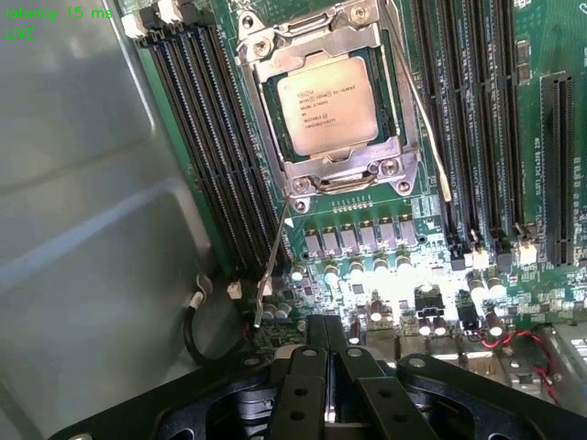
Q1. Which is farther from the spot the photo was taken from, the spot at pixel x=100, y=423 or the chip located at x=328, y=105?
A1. The chip located at x=328, y=105.

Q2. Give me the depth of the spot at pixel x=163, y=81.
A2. Roughly 183 mm.

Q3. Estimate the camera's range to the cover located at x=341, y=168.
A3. Roughly 179 mm.

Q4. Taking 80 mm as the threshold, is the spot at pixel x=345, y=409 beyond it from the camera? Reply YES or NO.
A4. YES.

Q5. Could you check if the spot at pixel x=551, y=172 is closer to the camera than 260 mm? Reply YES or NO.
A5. YES.

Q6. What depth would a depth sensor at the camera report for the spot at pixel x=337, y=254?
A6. Roughly 207 mm.

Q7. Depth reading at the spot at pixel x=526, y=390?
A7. Roughly 186 mm.

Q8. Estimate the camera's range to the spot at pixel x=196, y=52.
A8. Roughly 174 mm.

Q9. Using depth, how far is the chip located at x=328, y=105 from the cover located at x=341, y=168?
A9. Roughly 31 mm.

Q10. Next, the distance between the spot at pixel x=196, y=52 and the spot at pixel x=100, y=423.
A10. Roughly 160 mm.

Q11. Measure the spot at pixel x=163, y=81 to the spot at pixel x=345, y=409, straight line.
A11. Roughly 170 mm.

